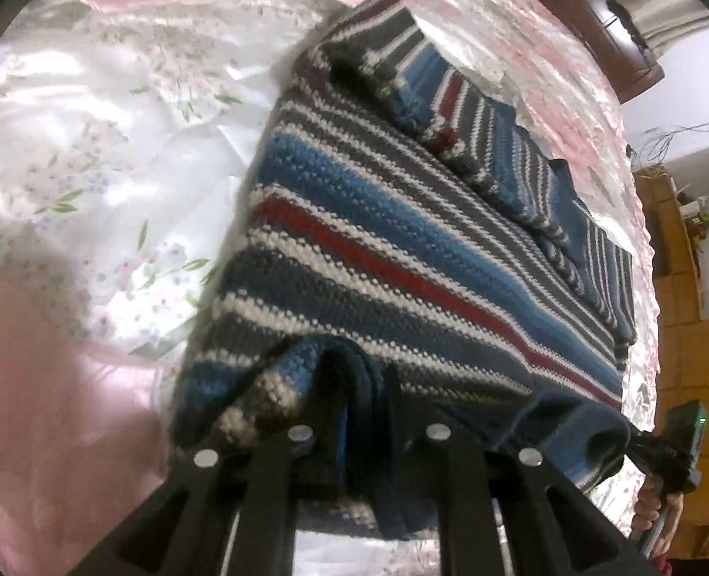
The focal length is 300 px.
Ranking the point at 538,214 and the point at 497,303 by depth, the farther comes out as the point at 538,214.
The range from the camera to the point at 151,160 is 10 cm.
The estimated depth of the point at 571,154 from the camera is 42 cm.
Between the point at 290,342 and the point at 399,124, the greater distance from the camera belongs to the point at 399,124.
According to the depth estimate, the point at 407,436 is 8 cm from the camera.
